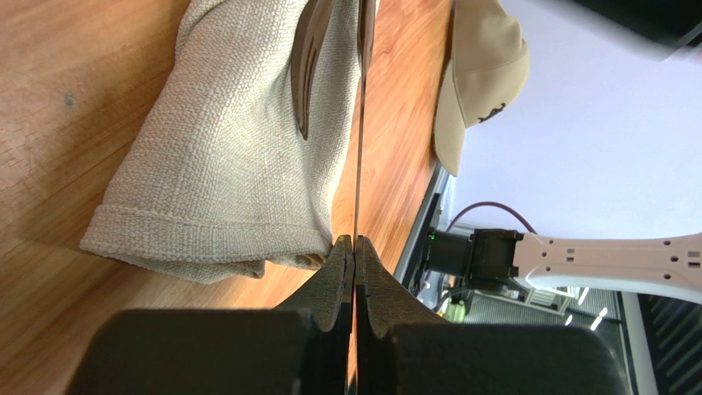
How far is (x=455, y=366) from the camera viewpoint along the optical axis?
0.03m

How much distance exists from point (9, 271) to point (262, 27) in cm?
8.1

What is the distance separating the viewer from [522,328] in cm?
3.3

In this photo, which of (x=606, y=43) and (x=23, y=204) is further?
(x=606, y=43)

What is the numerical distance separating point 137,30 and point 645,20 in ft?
0.43

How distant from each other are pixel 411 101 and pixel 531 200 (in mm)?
513

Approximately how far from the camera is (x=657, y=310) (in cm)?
322.8

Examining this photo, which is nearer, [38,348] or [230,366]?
[230,366]

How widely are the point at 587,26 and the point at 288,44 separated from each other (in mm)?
607

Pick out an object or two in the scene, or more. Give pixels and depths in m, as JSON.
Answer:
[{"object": "napkin", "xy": [223, 164], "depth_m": 0.095}]

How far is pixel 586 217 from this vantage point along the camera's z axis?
72.8 centimetres

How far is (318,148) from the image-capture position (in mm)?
151

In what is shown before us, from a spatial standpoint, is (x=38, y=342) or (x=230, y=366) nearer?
(x=230, y=366)

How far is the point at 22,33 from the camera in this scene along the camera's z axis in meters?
0.07

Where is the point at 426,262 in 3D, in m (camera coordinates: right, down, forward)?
(0.103, 0.090, 0.520)

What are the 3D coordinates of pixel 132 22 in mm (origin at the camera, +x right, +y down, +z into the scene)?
(-54, -43, 86)

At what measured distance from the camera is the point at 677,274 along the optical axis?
1.106ft

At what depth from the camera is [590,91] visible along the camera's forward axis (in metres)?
0.59
